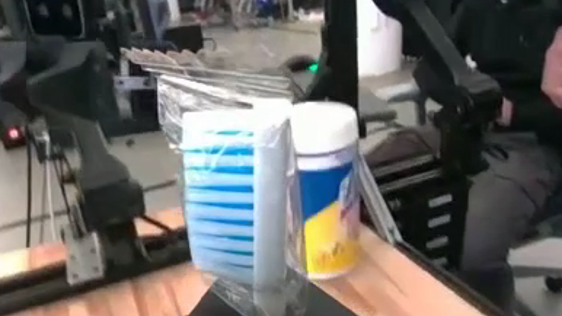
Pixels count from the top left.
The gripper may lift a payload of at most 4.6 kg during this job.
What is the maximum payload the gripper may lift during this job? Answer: The maximum payload is 4.6 kg.
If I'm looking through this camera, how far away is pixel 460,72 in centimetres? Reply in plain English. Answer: The z-distance from the camera to pixel 460,72 is 80.8 centimeters.
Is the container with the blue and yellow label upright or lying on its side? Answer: The container is upright.
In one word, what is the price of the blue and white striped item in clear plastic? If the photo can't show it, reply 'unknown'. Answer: Unknown
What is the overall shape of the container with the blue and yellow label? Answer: It is roughly cylindrical.
